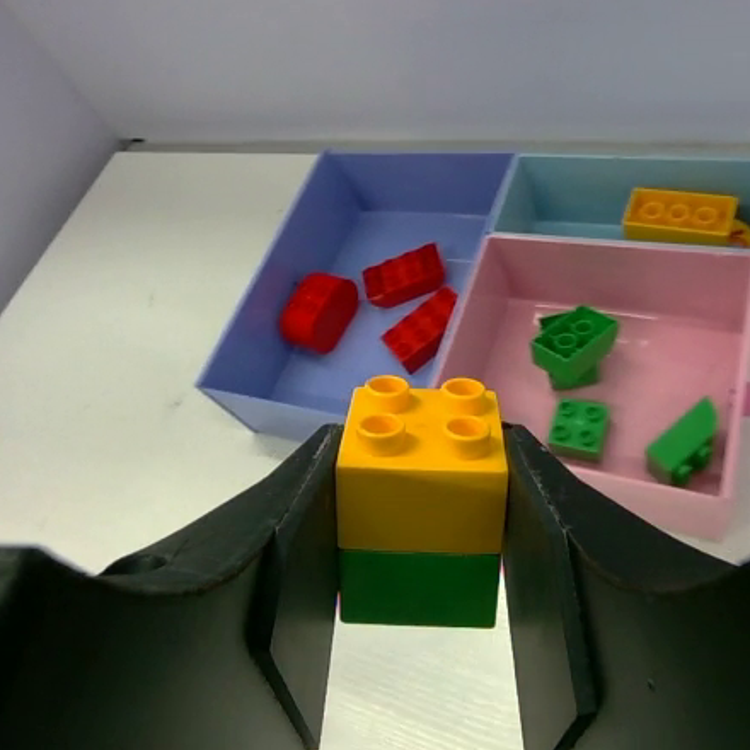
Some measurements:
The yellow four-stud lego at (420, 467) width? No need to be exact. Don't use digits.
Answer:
three centimetres
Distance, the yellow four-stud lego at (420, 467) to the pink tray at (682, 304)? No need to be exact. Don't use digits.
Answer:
thirty-six centimetres
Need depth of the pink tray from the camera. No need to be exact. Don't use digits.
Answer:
forty-three centimetres
